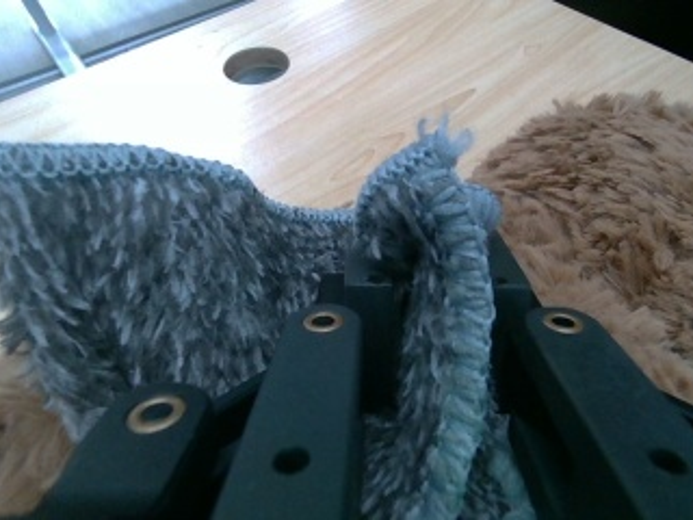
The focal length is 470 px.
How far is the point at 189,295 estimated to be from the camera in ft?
0.443

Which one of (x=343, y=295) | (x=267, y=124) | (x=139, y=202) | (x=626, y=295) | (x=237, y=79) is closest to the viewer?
(x=343, y=295)

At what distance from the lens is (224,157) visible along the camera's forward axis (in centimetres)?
30.4

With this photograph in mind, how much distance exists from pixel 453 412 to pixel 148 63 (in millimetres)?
381

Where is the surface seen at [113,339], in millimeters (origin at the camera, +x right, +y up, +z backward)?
(-59, -20, -125)

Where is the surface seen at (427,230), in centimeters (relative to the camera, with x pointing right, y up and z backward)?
(1.5, 0.5, -8.7)

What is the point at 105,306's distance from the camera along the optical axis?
124mm

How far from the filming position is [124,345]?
0.126 metres

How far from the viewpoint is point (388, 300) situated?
8.7 centimetres

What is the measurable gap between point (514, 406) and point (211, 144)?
279 millimetres

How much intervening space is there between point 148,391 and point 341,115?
0.281 m

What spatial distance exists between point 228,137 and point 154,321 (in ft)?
0.690

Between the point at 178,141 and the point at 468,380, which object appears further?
the point at 178,141

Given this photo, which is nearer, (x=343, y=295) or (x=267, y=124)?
(x=343, y=295)

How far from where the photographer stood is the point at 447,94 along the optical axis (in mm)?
330

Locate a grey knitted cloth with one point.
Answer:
(135, 250)

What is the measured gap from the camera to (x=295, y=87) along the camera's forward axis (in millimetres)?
343

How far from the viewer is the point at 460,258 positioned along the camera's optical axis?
82 millimetres
